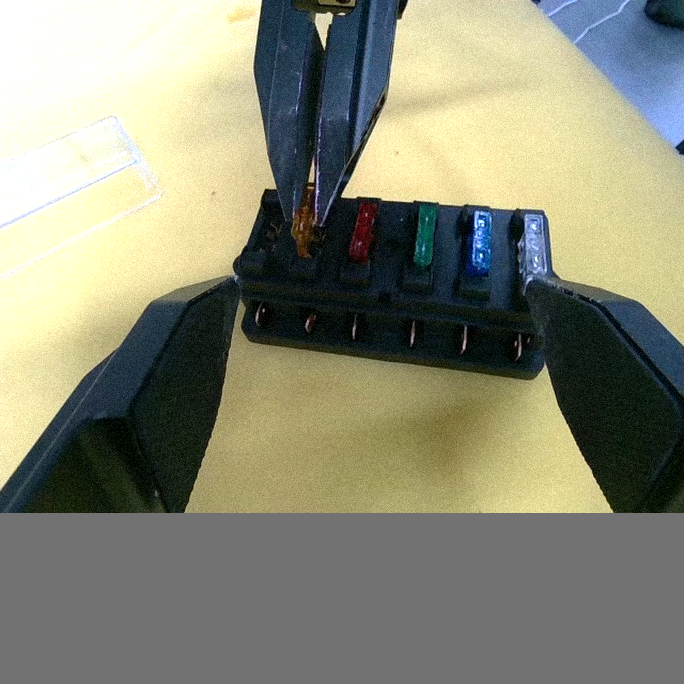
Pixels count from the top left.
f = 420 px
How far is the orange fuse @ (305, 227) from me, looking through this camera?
12.1 centimeters.

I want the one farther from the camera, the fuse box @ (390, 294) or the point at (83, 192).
The point at (83, 192).

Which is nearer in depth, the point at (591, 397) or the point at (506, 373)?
The point at (591, 397).

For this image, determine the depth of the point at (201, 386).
7.7 centimeters.

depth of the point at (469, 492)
11.1 centimeters.

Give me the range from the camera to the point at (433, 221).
12.3 centimeters.

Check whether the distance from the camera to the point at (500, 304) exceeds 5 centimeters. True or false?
True.

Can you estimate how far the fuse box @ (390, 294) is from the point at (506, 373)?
4.3 centimeters.

